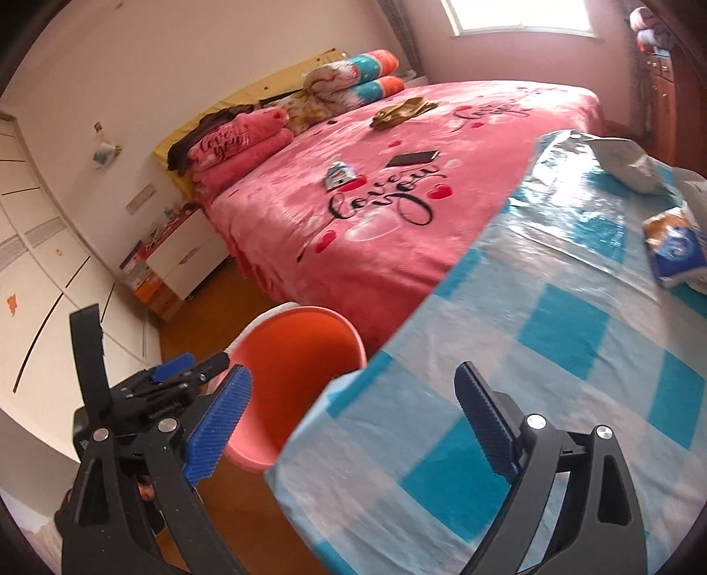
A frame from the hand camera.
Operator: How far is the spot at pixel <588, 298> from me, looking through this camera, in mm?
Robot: It's 140 mm away.
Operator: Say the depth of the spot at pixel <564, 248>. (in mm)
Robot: Roughly 172 mm.
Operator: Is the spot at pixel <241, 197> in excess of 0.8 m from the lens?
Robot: Yep
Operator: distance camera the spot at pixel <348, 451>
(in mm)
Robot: The spot at pixel <348, 451> sits about 144 mm away.
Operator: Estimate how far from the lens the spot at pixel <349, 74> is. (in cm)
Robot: The depth is 141.0 cm.
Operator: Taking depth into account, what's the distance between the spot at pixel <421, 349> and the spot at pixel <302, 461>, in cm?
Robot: It comes to 10.7 cm.
